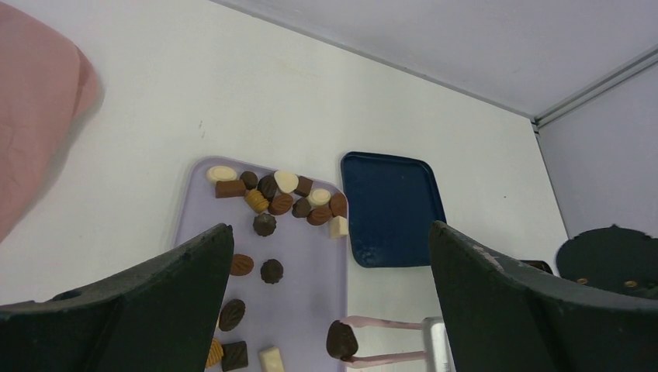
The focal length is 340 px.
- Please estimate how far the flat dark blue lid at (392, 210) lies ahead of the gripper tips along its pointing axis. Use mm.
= 232
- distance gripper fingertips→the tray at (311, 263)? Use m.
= 0.307
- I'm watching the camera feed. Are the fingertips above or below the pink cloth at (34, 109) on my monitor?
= below
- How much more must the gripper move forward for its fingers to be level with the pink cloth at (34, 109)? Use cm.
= 19.1
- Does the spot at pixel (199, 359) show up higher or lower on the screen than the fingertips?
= lower
